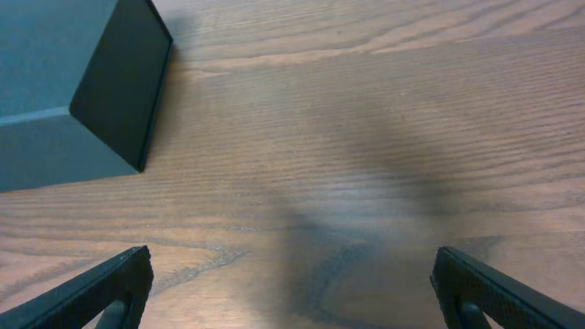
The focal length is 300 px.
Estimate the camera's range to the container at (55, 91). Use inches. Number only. 7.6
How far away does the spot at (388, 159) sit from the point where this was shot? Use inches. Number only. 8.7
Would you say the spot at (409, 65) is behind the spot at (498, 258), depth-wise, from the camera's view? yep
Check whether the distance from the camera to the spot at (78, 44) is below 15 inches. yep
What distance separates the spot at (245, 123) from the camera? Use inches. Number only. 10.4
